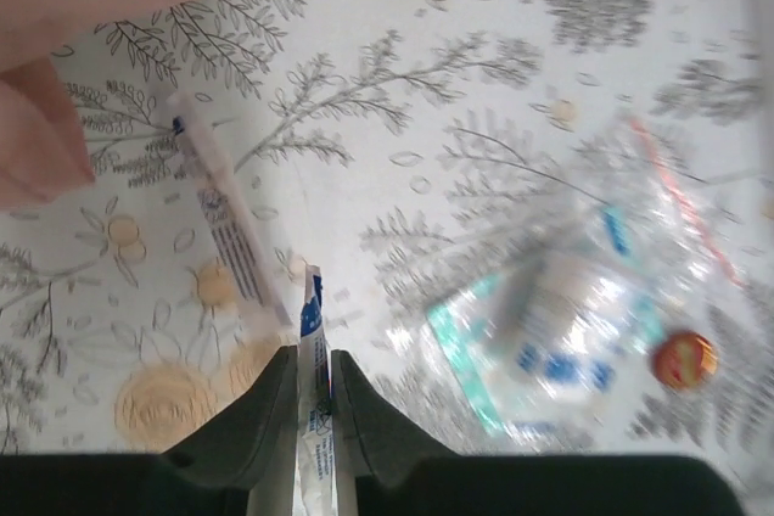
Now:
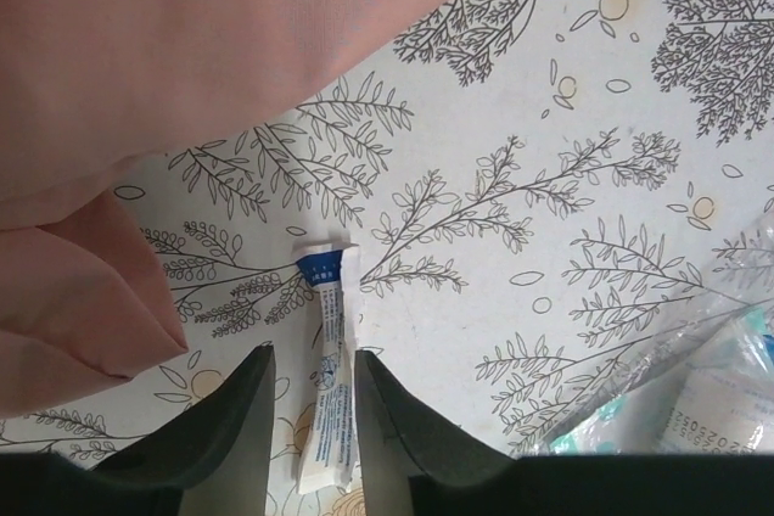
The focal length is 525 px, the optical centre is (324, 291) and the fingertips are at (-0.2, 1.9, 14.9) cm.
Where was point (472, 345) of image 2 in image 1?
[358, 216]
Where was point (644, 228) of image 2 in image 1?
[510, 123]
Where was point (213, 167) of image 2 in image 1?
[133, 34]
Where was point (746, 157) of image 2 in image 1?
[599, 68]
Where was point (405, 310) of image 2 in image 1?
[298, 178]
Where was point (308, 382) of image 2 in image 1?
[211, 234]
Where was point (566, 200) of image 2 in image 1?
[440, 91]
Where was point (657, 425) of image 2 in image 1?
[522, 301]
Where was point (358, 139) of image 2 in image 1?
[257, 21]
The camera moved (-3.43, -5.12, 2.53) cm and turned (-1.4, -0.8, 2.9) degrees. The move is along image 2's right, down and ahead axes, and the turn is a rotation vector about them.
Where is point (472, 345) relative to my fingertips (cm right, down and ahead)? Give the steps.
Same point in image 1: (358, 216)
Lens distortion: small
Without the rotation = (358, 216) rotated by (1.4, 0.8, -2.9) degrees = (361, 201)
Disparity in y = 201 - 345 = -144 px
Pixels from centre = 201 - 291 = -90 px
Depth = (focal length * move down - pixels from centre * move ahead) / disparity = (525 * (-5.12) - (-90) * 2.53) / (-144) = (-2688 - (-227.7)) / (-144) = -2460.3 / (-144) = 17.1 cm
Right of the camera = (x - centre x) * depth / focal length = (472 - 324) * 17.1 / 525 = 4.8 cm
Down from the camera = (y - centre y) * depth / focal length = (345 - 291) * 17.1 / 525 = 1.8 cm
Offset = (right, down, depth) - fingertips = (4.8, 1.8, 17.1) - (-0.2, 1.9, 14.9) = (5.0, -0.1, 2.2) cm
If I closed now, would that point be between the fingertips? no
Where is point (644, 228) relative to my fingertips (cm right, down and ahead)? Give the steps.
Same point in image 1: (510, 123)
Lens distortion: small
Without the rotation = (510, 123) rotated by (1.4, 0.8, -2.9) degrees = (511, 98)
Disparity in x = 511 - 644 = -133 px
Pixels from centre = 511 - 324 = 187 px
Depth = (focal length * move right - pixels from centre * move ahead) / disparity = (525 * (-3.43) - 187 * 2.53) / (-133) = (-1800.75 - 473.11) / (-133) = -2273.86 / (-133) = 17.1 cm
Right of the camera ≈ 10.6 cm
Down from the camera ≈ -2.1 cm
Offset = (right, down, depth) - fingertips = (10.6, -2.1, 17.1) - (-0.2, 1.9, 14.9) = (10.8, -4.0, 2.2) cm
If I closed now, would that point be between the fingertips? no
